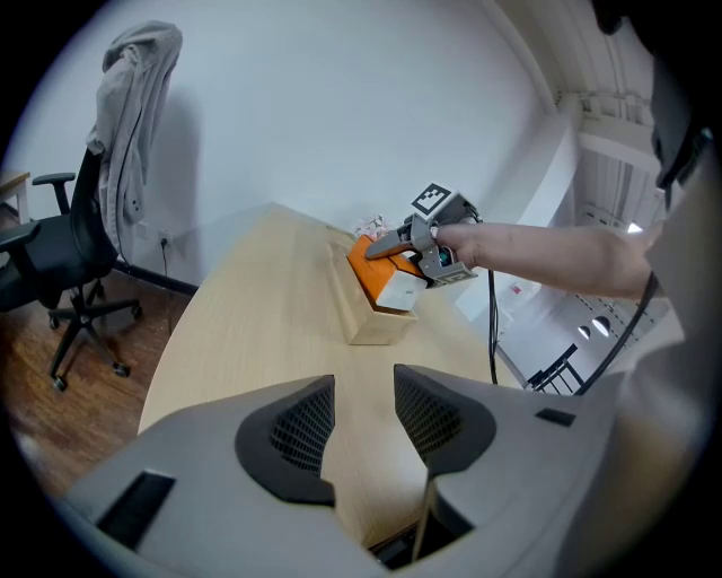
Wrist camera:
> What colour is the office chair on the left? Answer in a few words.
Black
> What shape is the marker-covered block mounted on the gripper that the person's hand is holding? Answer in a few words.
Like a cube
> Depth reading at the spot at [378, 271]? Report lengths in centimeters. Number only.
28.4
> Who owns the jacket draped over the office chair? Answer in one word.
Unknown
> Checking: how far is the spot at [367, 321] from my camera right now? Report lengths in centimeters. Number only.
24.3
